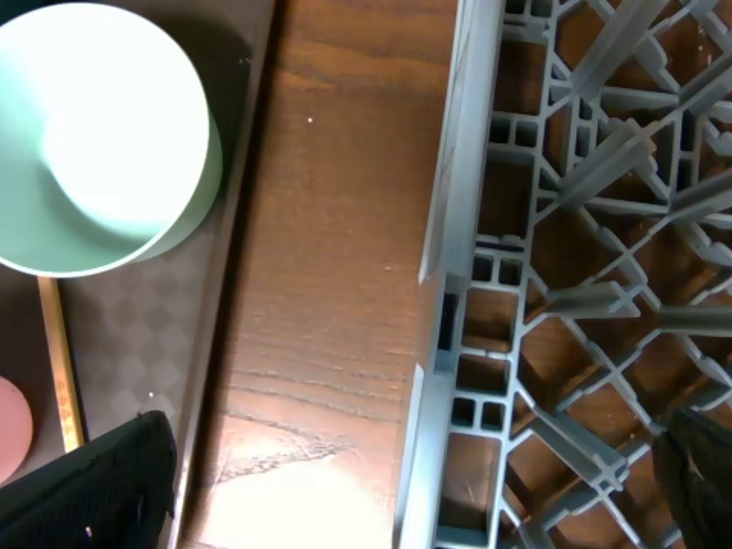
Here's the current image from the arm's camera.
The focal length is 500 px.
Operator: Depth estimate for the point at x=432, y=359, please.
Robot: Around 14.4 cm
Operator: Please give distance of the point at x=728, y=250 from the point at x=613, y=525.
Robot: Around 13.9 cm
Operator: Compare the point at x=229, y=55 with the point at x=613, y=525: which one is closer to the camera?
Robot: The point at x=613, y=525
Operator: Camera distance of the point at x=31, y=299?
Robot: Around 26.6 cm
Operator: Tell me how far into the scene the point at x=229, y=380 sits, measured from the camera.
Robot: Around 25.5 cm
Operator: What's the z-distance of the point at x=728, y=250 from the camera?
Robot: Around 20.9 cm
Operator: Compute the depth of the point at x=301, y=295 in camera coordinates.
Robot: Around 25.5 cm
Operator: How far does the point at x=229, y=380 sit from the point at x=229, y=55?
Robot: Around 16.9 cm
